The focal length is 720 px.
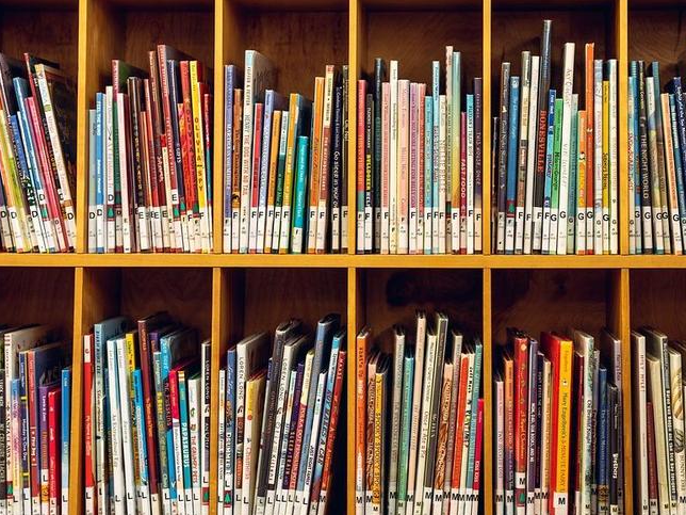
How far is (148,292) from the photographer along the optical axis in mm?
1765

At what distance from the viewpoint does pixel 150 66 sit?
1491mm

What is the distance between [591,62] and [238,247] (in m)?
0.80

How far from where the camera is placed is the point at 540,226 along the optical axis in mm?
1443

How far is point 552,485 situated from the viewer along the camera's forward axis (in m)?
1.42

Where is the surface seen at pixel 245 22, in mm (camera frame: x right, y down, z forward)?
(-234, -562, 1736)

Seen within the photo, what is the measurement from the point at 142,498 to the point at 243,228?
23.1 inches

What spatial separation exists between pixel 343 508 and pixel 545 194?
0.81m

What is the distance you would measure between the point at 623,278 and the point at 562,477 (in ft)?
1.34

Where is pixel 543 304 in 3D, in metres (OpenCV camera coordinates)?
(0.48, 0.11, 1.70)

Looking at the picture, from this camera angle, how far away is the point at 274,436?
4.72 feet

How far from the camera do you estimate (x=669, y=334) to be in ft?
5.51

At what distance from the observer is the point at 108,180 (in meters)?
1.48

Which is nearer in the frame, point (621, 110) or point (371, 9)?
point (621, 110)

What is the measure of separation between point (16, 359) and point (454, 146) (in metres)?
1.00

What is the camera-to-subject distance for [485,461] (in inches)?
55.9

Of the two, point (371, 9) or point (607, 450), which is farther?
point (371, 9)

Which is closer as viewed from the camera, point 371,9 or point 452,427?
point 452,427

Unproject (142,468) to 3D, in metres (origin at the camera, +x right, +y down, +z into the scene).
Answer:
(-0.41, 0.43, 1.46)

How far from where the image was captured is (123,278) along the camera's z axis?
5.78 ft

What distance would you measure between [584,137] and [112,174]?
3.14ft
